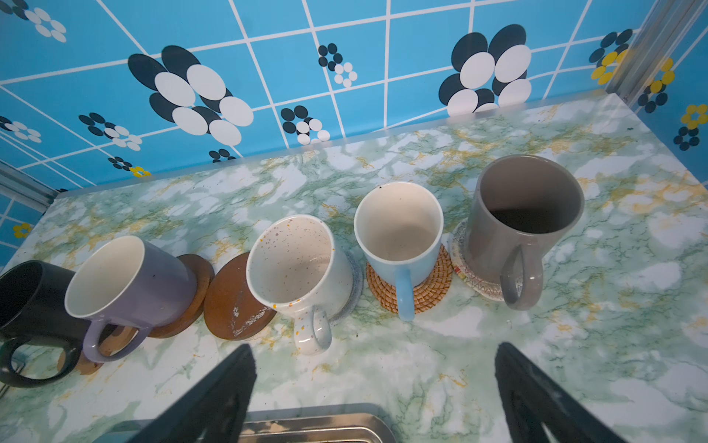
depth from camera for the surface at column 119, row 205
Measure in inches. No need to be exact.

19in

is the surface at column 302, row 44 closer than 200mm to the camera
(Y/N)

N

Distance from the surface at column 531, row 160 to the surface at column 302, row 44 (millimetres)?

348mm

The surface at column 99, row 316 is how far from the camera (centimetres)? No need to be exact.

25cm

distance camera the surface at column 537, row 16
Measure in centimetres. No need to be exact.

36cm

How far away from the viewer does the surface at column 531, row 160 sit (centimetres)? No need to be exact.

23cm

